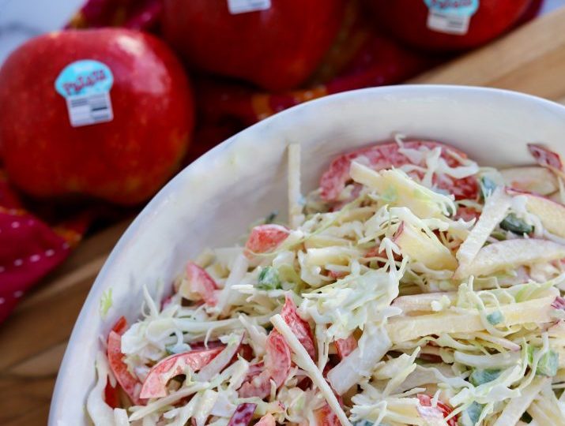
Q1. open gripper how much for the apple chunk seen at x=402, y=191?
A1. Somewhere near 1.1 centimetres.

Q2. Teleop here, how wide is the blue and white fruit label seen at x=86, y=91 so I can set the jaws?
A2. I'd say 2.0 centimetres.

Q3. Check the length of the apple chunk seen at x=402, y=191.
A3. It's 3.8 centimetres long.

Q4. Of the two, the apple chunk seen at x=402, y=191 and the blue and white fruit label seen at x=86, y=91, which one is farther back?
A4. The blue and white fruit label is further.

